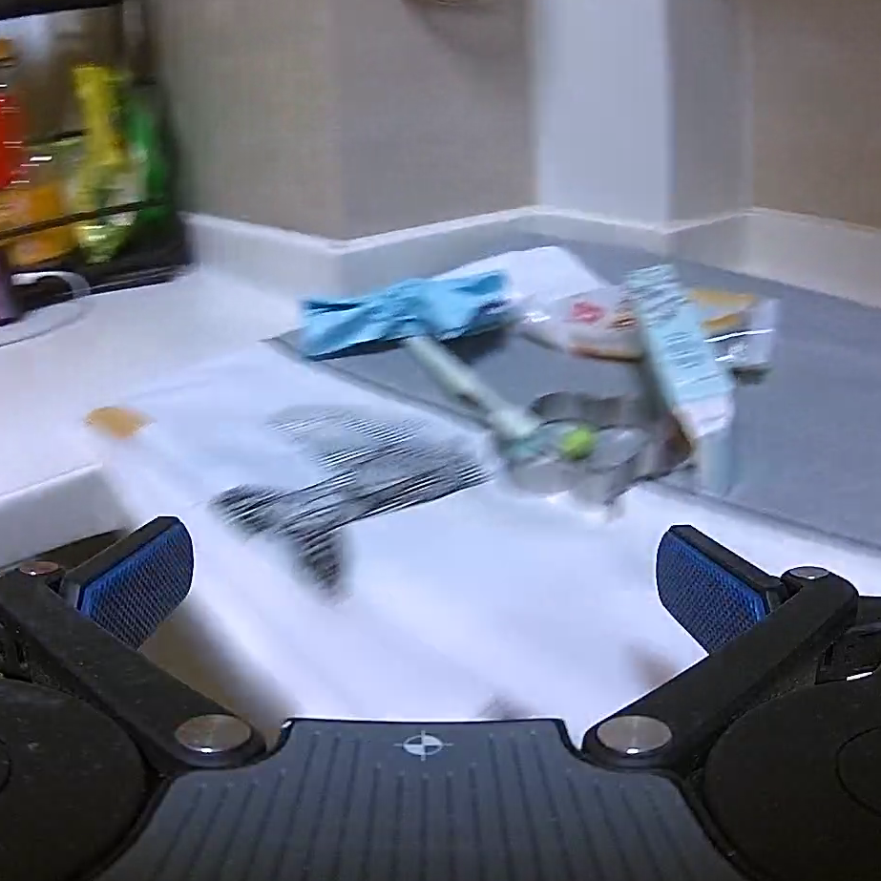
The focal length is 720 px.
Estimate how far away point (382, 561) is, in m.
0.242
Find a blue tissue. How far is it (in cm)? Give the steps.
Location: (467, 304)
Opposite edges: (303, 327), (507, 298)
Size in pixels = √((507 − 303)² + (327 − 298)²) = 206 px
Physical size ≈ 13.4 cm
Distance from the camera = focal length × physical size ÷ size in pixels = 720 × 13.4 ÷ 206 = 46.8 cm
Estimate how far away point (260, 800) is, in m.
0.048
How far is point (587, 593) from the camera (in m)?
0.232
